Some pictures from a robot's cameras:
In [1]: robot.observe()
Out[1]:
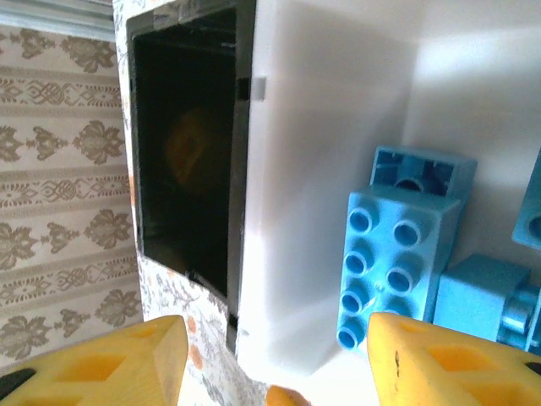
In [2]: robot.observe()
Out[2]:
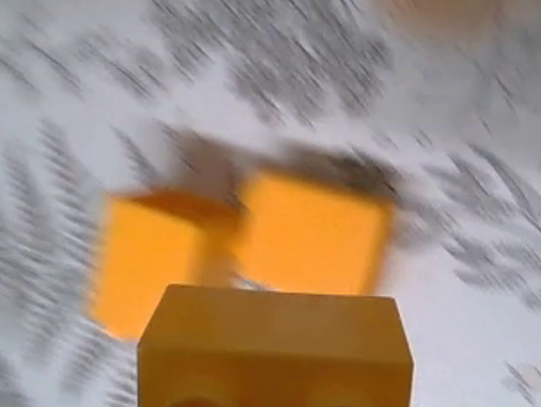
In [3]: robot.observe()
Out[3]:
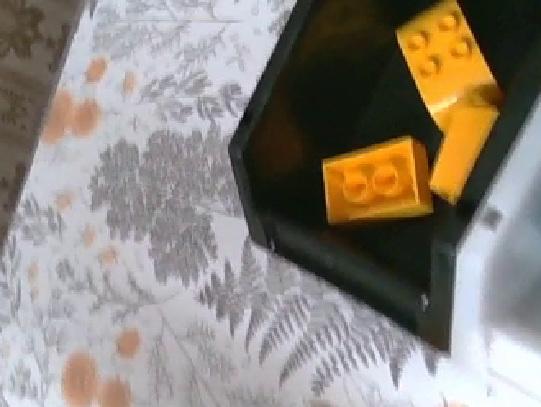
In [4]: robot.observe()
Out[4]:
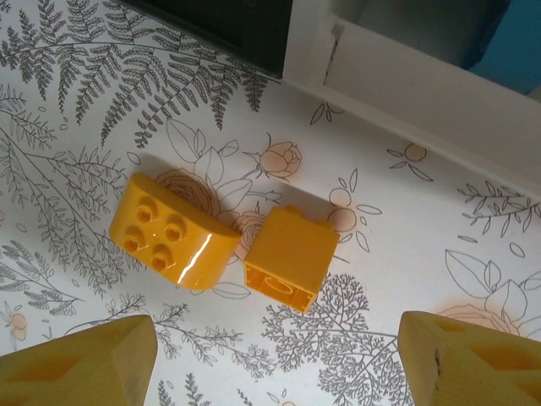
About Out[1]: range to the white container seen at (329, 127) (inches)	4.4
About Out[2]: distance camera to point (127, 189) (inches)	9.2
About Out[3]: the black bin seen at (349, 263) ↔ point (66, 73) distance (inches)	13.6
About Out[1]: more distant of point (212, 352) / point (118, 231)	point (118, 231)
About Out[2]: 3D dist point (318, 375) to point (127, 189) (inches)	6.6
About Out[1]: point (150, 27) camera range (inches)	6.2
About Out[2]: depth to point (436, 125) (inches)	7.5
